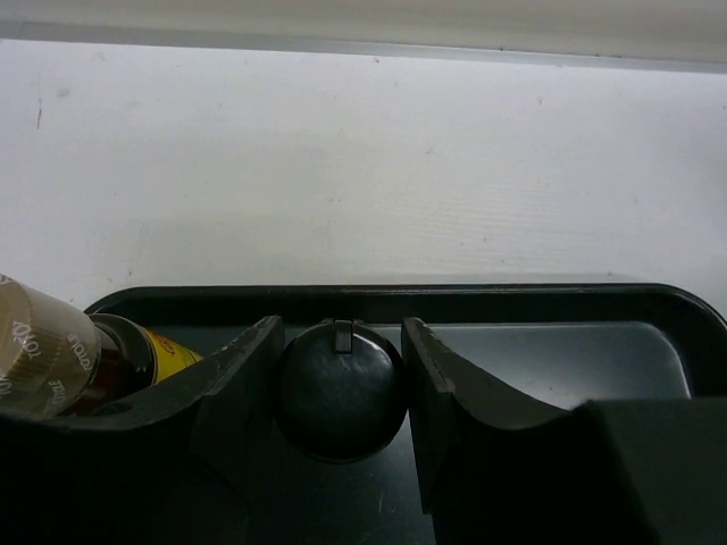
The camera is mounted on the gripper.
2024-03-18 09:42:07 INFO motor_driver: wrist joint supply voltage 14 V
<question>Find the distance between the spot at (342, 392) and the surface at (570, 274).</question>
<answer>~194 millimeters</answer>
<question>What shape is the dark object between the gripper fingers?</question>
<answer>Round</answer>
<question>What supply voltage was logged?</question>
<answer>The logged supply voltage was 14 V.</answer>
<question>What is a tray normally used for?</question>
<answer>Holding or carrying items</answer>
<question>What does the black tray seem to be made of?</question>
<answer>Smooth plastic or coated metal</answer>
